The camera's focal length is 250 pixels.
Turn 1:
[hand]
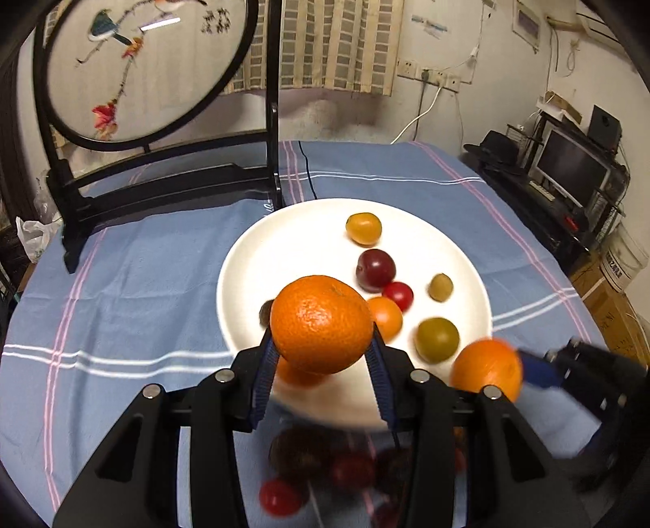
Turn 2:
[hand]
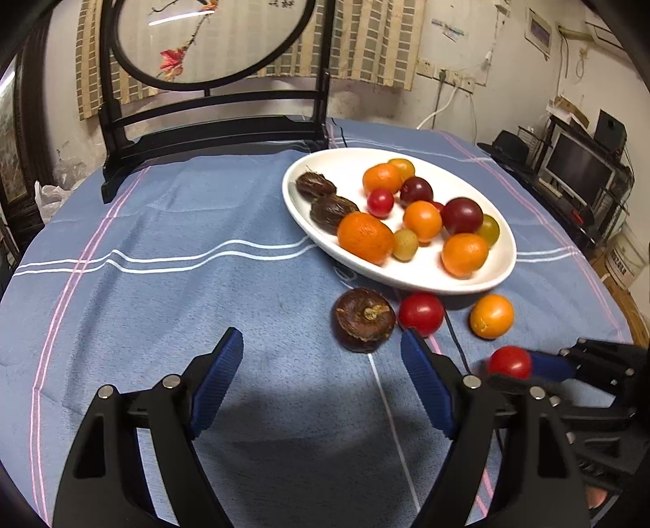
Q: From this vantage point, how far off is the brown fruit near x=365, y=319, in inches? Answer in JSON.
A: {"result_in": 5.9}
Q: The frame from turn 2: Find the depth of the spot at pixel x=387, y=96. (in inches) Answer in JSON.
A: {"result_in": 34.7}
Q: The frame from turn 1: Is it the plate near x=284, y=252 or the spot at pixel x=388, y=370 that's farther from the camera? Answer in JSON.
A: {"result": "plate near x=284, y=252"}
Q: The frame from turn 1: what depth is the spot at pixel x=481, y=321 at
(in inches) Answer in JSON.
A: {"result_in": 7.7}
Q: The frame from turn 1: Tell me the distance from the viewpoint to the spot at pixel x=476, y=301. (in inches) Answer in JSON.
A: {"result_in": 8.4}
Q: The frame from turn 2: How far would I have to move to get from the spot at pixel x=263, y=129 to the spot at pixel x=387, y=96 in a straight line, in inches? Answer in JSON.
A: {"result_in": 33.9}
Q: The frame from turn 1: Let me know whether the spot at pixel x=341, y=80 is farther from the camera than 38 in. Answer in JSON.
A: {"result": false}
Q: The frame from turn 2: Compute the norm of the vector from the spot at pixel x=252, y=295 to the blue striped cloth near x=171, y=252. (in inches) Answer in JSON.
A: {"result_in": 3.8}
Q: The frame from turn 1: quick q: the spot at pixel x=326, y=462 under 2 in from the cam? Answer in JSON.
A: {"result": false}
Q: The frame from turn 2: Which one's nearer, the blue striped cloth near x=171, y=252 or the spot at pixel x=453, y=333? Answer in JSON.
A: {"result": "spot at pixel x=453, y=333"}
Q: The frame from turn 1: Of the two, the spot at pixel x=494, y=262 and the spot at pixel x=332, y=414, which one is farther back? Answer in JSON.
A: {"result": "spot at pixel x=494, y=262"}
